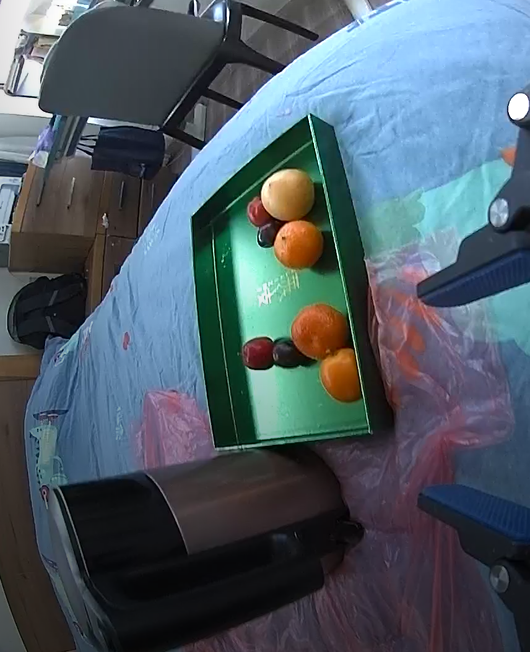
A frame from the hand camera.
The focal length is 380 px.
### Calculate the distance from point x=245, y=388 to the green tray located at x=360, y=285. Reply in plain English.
Straight-line distance, point x=245, y=388 to the green tray located at x=360, y=285: 7.6 in.

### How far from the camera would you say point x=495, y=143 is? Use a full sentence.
The distance from the camera to point x=495, y=143 is 8.3 in.

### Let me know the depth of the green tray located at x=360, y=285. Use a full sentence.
The green tray located at x=360, y=285 lies at roughly 11.4 in from the camera.

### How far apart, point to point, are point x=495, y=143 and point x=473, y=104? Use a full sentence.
The 3D distance between point x=495, y=143 and point x=473, y=104 comes to 1.6 in.

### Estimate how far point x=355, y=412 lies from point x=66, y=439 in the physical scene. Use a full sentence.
As the crow flies, point x=66, y=439 to point x=355, y=412 is 47.8 in.

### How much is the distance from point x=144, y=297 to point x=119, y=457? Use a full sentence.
Measured point to point, point x=144, y=297 and point x=119, y=457 are 15.9 in apart.

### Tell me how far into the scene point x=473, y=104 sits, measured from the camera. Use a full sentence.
Seen from the camera, point x=473, y=104 lies at a depth of 8.7 in.

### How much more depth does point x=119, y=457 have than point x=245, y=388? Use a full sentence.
How much farther point x=119, y=457 is than point x=245, y=388 from the camera: 16.7 in.

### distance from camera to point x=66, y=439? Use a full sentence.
Point x=66, y=439 sits 46.3 in from the camera.

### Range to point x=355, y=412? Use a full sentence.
Point x=355, y=412 has a depth from the camera of 11.7 in.

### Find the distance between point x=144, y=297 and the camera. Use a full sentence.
Point x=144, y=297 sits 28.4 in from the camera.

